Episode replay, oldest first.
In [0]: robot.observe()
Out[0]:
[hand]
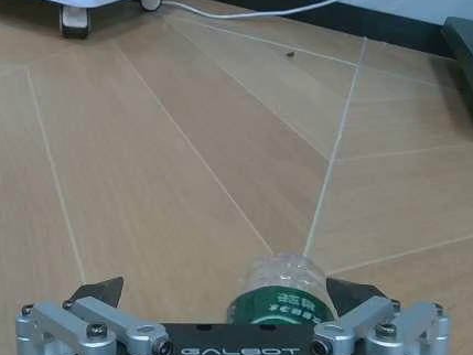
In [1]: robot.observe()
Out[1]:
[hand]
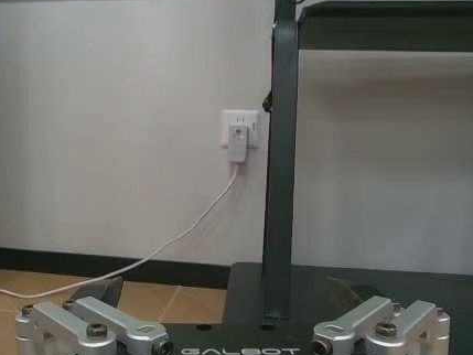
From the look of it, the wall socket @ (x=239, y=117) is 101.6 cm from the camera.
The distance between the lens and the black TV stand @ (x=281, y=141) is 73.3 cm.
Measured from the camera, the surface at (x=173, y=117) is 103.7 cm away.
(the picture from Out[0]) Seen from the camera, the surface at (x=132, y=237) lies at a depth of 32.3 cm.
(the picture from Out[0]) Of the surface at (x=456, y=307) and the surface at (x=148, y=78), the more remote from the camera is the surface at (x=148, y=78).
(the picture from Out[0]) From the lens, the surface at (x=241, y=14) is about 95.9 cm away.
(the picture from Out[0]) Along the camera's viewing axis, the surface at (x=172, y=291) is 28.7 cm out.
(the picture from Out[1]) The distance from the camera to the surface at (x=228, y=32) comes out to 100.6 cm.
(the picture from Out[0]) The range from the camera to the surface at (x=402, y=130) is 59.5 cm.
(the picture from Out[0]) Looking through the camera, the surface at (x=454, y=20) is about 86.6 cm away.
